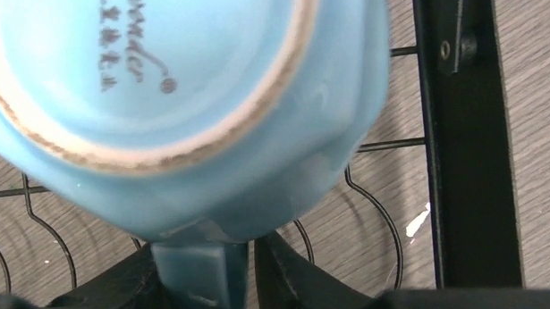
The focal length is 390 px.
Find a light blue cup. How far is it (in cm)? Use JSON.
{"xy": [172, 87], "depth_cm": 6.4}
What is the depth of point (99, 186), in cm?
6.6
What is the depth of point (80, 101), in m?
0.064
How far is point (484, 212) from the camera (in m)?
0.118
